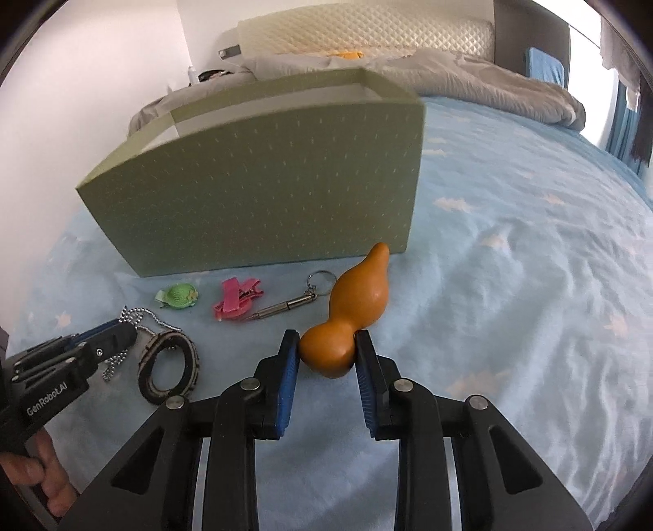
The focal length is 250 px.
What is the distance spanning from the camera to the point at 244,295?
0.152 meters

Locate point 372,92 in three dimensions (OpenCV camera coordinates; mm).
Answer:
(47, -173, 194)

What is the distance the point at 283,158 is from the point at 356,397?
4.80 inches

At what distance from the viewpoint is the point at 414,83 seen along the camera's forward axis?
0.457m

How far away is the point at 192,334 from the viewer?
0.474 feet

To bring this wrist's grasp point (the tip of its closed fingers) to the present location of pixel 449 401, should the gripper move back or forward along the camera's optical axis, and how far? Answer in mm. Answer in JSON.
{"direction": "back", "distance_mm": 63}

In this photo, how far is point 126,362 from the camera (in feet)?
0.427

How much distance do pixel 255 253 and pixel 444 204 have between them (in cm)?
16.5

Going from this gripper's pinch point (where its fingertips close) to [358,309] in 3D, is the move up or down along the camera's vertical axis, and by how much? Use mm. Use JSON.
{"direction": "up", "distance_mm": 20}

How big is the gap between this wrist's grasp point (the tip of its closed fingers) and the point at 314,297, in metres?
0.034

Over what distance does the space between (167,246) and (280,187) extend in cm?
10.1

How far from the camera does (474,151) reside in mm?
271

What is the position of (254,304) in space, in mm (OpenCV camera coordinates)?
(-44, 20, 156)

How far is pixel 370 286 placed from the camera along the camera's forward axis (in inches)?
4.60

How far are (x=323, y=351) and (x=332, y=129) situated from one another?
0.097 meters

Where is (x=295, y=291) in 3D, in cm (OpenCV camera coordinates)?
(-1.8, 1.2, 16.1)

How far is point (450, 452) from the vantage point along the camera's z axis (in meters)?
0.078

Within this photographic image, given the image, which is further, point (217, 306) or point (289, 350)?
point (217, 306)

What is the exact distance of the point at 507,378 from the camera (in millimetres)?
99

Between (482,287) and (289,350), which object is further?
(482,287)

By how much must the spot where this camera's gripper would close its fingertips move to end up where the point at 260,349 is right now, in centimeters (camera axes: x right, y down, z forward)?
(-3.7, 0.7, 0.5)

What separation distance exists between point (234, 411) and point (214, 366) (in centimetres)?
7.9

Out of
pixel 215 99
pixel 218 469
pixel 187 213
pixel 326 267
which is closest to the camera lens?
pixel 218 469

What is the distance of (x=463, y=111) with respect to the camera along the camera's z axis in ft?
1.326

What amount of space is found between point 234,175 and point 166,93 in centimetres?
176.8

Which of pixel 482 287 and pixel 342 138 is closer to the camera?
pixel 342 138

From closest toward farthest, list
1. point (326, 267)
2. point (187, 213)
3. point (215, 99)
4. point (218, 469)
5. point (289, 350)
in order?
1. point (218, 469)
2. point (289, 350)
3. point (187, 213)
4. point (326, 267)
5. point (215, 99)
